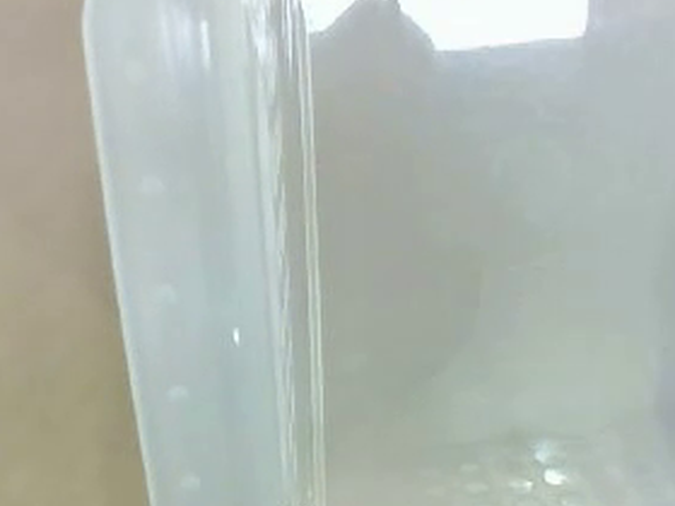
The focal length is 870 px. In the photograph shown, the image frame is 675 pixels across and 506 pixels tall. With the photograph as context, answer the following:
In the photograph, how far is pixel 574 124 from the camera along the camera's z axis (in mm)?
176

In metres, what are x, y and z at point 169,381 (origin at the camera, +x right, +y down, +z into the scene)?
(-0.015, 0.012, 0.078)

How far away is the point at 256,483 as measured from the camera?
86mm

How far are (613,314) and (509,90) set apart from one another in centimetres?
5.8

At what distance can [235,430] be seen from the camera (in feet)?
0.271

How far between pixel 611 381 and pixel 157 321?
0.494ft

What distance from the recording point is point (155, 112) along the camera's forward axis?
0.072m

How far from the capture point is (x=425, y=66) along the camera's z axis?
6.73 inches

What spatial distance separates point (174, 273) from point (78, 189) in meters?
0.111

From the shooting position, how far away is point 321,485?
0.672 feet

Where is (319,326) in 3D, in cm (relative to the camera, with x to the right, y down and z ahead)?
(-0.4, 1.6, 19.1)

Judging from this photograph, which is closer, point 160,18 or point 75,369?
point 160,18

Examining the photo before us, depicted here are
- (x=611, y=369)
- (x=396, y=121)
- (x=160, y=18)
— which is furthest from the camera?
(x=611, y=369)

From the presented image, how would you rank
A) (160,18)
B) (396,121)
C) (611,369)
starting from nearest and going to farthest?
(160,18)
(396,121)
(611,369)

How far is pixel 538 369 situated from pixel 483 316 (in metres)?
0.020

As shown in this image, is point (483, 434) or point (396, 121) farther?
point (483, 434)

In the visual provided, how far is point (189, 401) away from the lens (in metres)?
0.079

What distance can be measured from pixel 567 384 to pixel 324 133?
0.270ft

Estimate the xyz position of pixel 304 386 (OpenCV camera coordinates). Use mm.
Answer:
(-7, 30, 193)

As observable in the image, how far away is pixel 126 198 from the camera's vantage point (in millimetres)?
73

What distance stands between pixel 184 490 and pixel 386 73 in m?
0.109

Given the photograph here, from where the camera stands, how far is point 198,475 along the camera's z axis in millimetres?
82

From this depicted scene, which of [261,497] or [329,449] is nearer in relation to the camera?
[261,497]
